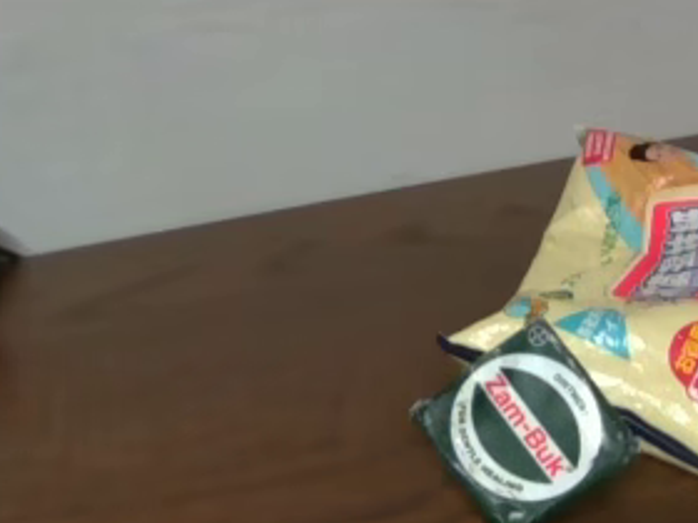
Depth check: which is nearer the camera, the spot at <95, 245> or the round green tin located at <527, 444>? The round green tin located at <527, 444>.
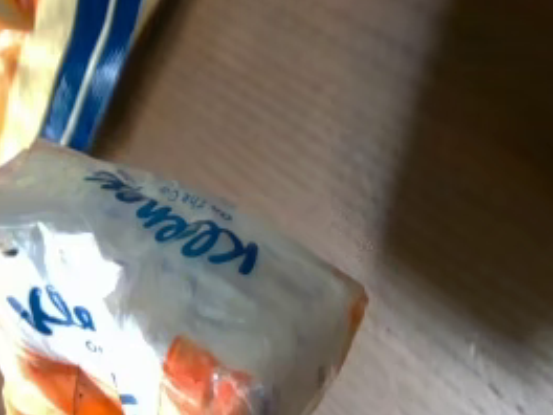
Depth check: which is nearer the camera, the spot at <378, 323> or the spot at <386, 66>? The spot at <386, 66>.
